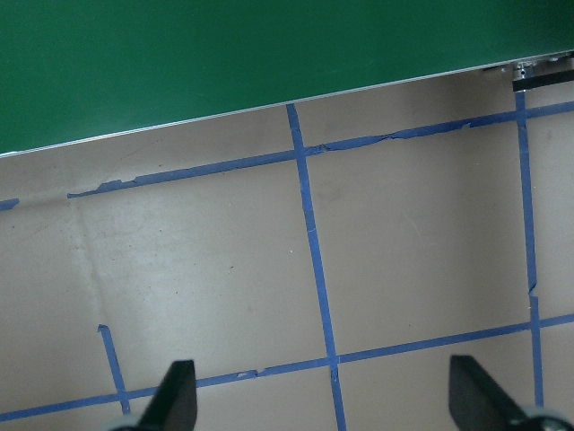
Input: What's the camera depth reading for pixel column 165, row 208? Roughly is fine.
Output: 45 cm
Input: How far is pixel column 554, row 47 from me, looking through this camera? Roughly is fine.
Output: 36 cm
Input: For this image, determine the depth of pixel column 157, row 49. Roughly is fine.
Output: 35 cm
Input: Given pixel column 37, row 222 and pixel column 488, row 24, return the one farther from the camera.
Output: Pixel column 37, row 222
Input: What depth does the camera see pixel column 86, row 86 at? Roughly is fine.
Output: 36 cm
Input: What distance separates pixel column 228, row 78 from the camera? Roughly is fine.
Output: 36 cm
